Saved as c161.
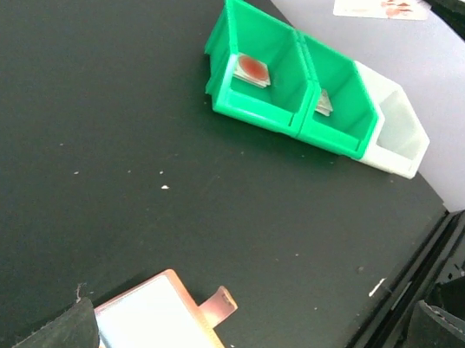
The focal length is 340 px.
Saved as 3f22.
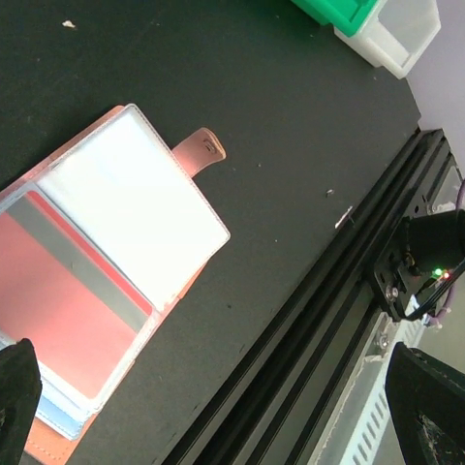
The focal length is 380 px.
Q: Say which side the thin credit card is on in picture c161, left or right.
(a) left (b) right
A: b
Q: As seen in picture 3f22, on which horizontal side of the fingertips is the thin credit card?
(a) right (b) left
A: b
